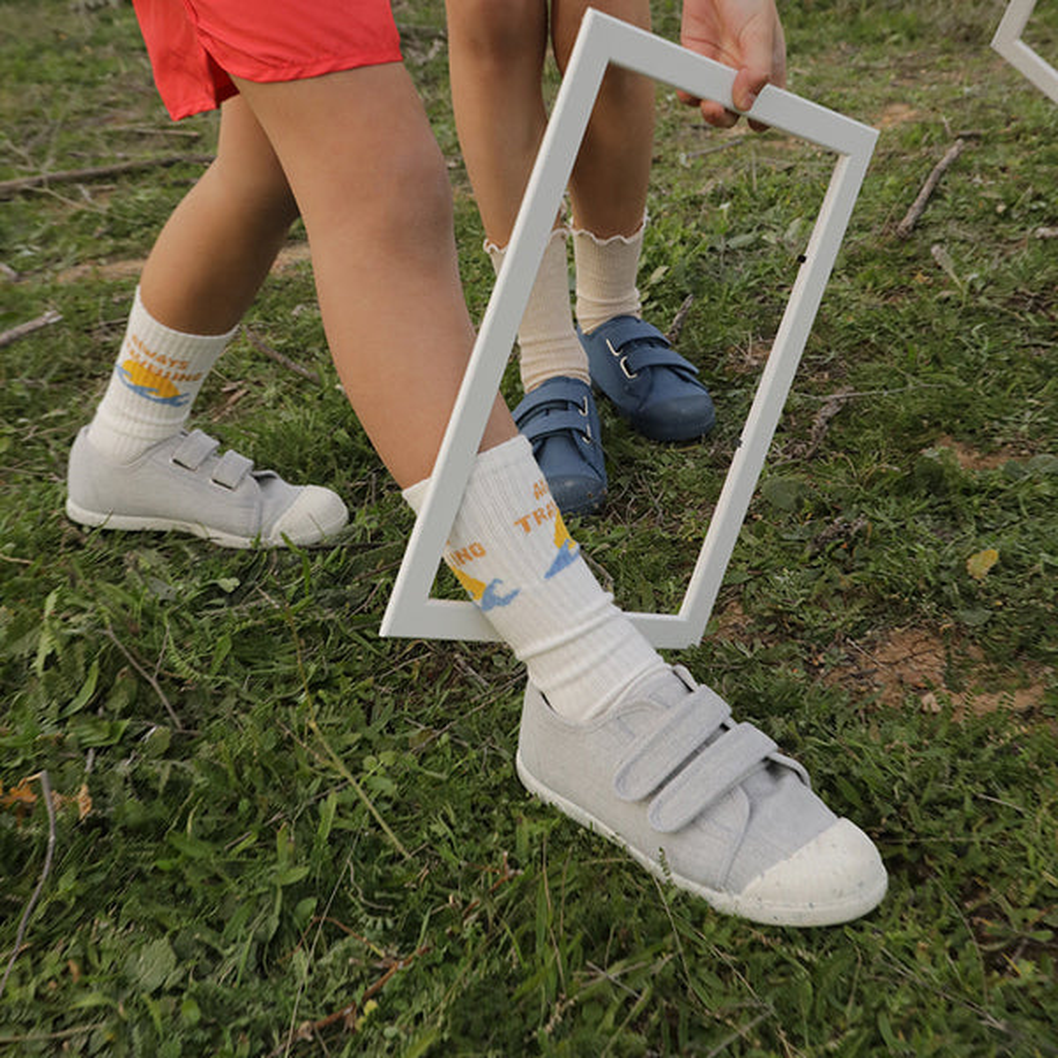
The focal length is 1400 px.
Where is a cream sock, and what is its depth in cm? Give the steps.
Position in the image: (542, 586)
Endpoints: (471, 473), (612, 702)
Apparent span = sqrt((612 - 471)^2 + (702 - 473)^2) = 269 px
Physical span ≈ 13.0 cm
Depth = focal length * physical span / apparent span = 1400 * 13.0 / 269 = 67.7 cm
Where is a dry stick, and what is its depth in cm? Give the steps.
Position in the image: (145, 676)
Endpoints: (106, 628), (184, 729)
Apparent span = sqrt((184 - 106)^2 + (729 - 628)^2) = 128 px
Physical span ≈ 7.2 cm
Depth = focal length * physical span / apparent span = 1400 * 7.2 / 128 = 78.8 cm
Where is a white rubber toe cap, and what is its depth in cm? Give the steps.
Position in the image: (820, 882)
Endpoints: (741, 912), (880, 859)
Apparent span = sqrt((880 - 741)^2 + (912 - 859)^2) = 149 px
Physical span ≈ 6.9 cm
Depth = focal length * physical span / apparent span = 1400 * 6.9 / 149 = 64.8 cm
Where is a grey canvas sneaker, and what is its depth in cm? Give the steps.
Position in the image: (704, 803)
Endpoints: (524, 707), (880, 898)
Apparent span = sqrt((880 - 524)^2 + (898 - 707)^2) = 404 px
Physical span ≈ 19.2 cm
Depth = focal length * physical span / apparent span = 1400 * 19.2 / 404 = 66.5 cm
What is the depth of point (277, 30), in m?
0.62
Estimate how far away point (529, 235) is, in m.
0.64
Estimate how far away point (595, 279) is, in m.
1.05
